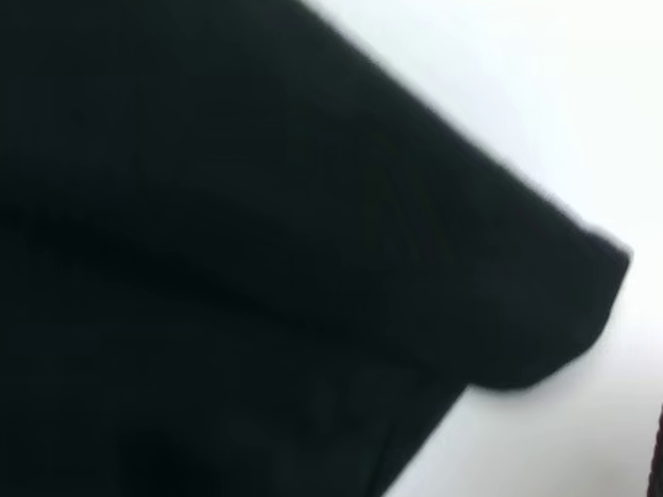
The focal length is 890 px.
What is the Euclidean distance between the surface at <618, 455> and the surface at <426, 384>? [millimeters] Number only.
52
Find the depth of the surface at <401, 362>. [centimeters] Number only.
21
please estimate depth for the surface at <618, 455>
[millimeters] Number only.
225
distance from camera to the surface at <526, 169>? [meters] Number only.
0.20
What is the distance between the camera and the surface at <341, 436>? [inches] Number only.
8
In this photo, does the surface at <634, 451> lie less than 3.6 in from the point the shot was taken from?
no
